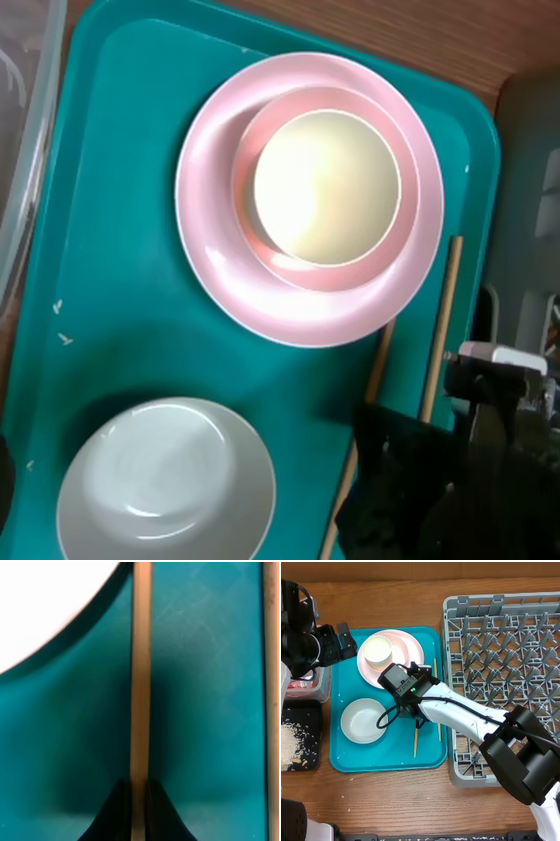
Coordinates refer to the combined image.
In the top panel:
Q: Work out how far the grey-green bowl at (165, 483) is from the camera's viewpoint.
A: 13 in
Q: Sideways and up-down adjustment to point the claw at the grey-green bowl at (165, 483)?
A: left: 2 in and down: 7 in
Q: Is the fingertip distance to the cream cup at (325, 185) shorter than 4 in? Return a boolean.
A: false
